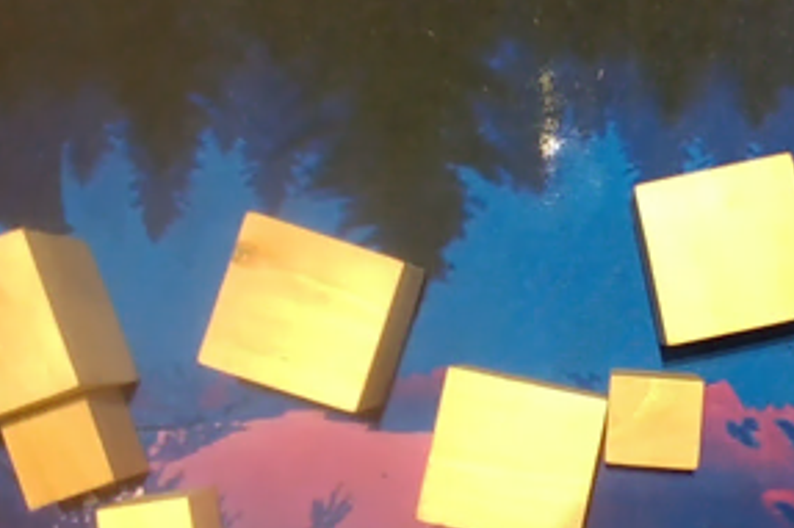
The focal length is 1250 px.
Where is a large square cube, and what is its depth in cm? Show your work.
Location: (515, 427)
Edge pixels: (434, 443), (593, 476)
Size in pixels = sqrt((593 - 434)^2 + (476 - 443)^2) = 162 px
Actual size ≈ 5.0 cm
Depth = focal length * actual size / size in pixels = 1250 * 5.0 / 162 = 38.6 cm
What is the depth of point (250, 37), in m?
0.424
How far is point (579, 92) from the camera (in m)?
0.424
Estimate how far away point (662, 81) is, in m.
0.424
